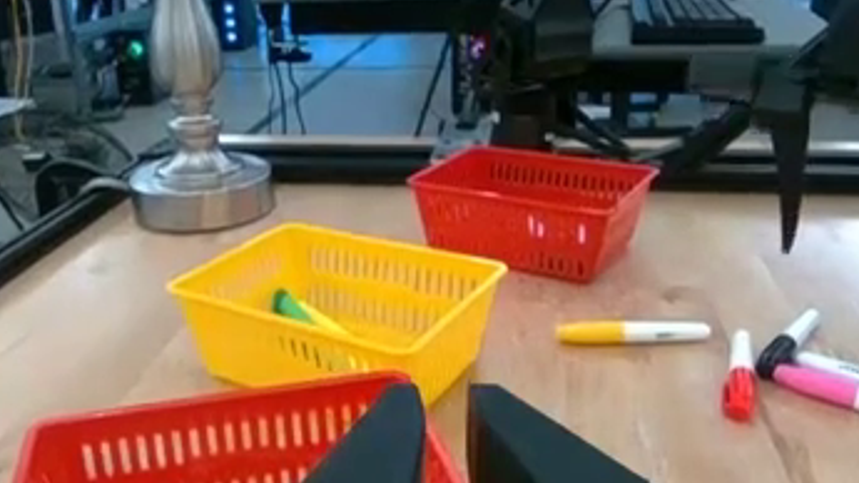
1. Which vertical line of a 3x3 composition grid lies farther from the pink cap at pixel <825, 387>: right or left?
Left
2. Sorting the image centre and the black-capped marker at pixel <780, 349> by x descending, which comes first, the centre or the object?
The object
3. Moving the black-capped marker at pixel <780, 349> away from the photo's centre by pulling: which side is the puller on, right or left?
Right
